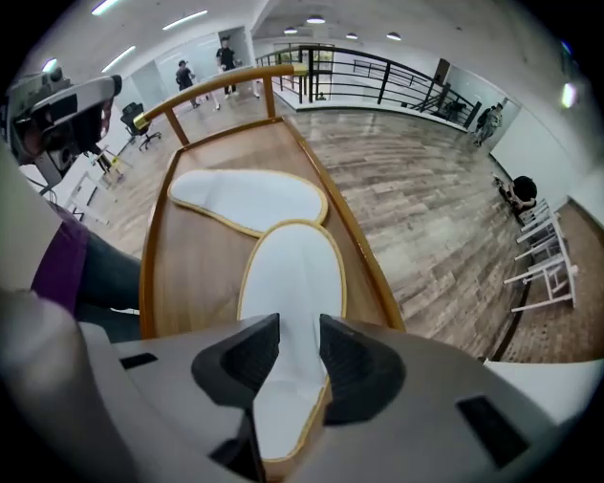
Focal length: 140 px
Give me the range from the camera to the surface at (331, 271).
12.4 cm.
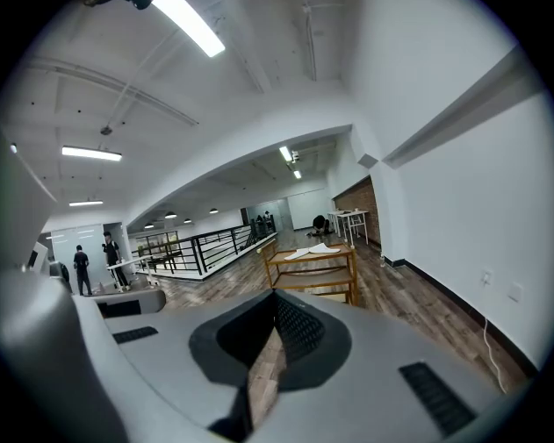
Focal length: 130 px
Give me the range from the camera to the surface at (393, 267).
145.7 cm.
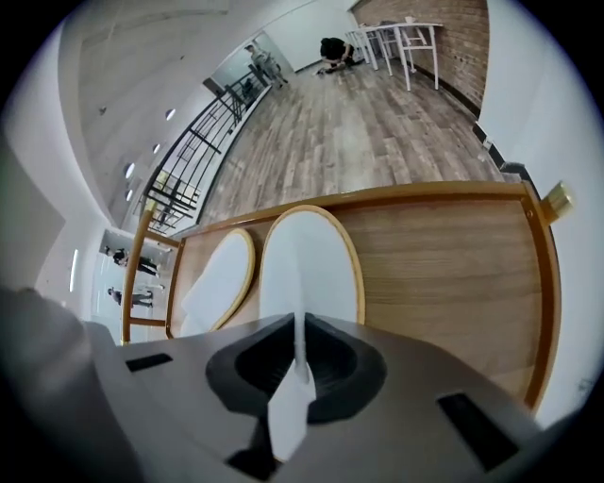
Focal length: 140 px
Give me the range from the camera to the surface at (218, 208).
184.0 cm.
